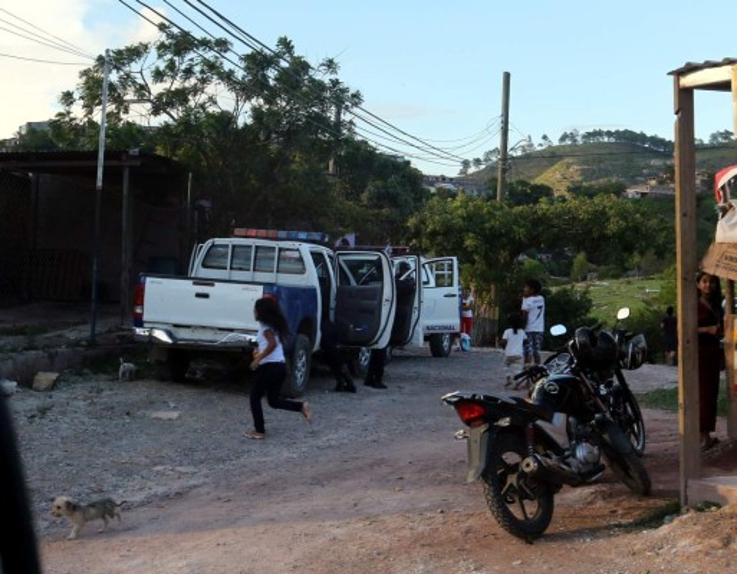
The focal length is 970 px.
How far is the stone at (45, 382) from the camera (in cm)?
1159.4
